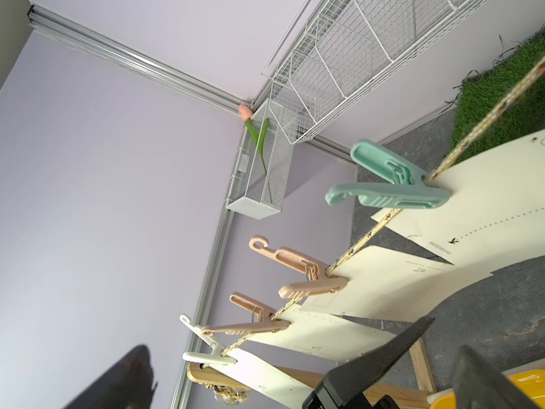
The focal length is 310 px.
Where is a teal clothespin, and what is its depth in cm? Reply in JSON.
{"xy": [406, 192], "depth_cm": 15.7}
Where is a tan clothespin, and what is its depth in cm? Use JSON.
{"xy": [264, 326], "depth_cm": 27.6}
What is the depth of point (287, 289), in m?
0.20
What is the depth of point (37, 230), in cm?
67.3
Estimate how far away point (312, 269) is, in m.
0.23
